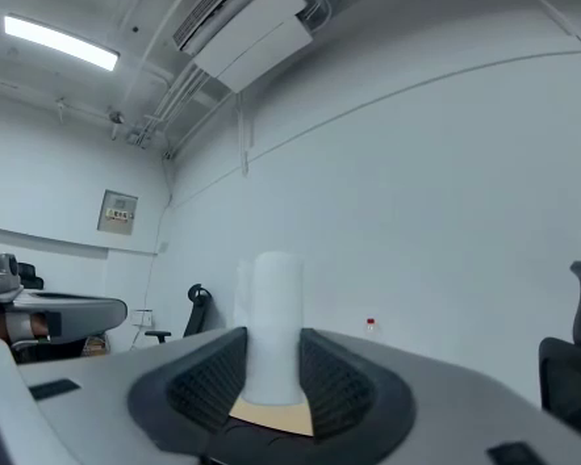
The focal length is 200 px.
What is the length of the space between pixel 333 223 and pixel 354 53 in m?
1.344

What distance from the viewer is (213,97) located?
6.760 feet

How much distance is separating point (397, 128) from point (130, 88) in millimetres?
2502

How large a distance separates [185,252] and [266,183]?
1268 millimetres

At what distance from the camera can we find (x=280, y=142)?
144.4cm

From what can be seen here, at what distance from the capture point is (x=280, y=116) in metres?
1.516

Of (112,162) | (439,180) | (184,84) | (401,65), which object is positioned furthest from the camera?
(112,162)

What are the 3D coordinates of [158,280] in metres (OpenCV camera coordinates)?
(-1.803, 0.667, 2.361)

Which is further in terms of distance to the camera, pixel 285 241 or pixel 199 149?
pixel 199 149

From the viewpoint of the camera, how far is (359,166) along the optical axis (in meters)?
1.040

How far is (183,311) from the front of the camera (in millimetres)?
1839

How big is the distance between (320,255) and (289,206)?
38.5 centimetres

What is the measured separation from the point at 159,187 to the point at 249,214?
2.021 m

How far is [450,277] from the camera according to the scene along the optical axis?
2.310 ft

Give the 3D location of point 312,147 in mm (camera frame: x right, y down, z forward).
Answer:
(148, -561, 1257)

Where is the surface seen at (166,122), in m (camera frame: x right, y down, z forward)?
(-1.644, -1.478, 2.169)

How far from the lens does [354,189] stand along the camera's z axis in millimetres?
1037

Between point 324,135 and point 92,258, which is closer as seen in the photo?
point 324,135

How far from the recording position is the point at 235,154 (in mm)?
1776

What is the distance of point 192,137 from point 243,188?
1.602 meters

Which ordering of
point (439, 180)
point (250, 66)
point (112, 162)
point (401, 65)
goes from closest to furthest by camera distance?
point (439, 180) < point (401, 65) < point (250, 66) < point (112, 162)

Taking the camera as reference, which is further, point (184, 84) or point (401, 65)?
point (184, 84)

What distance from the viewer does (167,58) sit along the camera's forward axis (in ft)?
4.901
